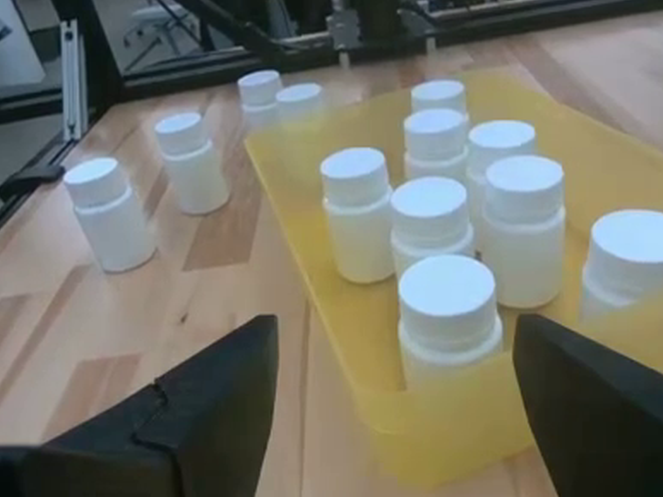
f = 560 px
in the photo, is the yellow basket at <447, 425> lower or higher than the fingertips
lower
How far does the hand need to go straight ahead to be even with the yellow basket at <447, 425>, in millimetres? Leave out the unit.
64
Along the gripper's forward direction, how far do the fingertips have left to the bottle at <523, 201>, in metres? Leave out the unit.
0.148
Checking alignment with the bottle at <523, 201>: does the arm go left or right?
right
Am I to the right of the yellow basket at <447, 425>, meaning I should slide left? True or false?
false
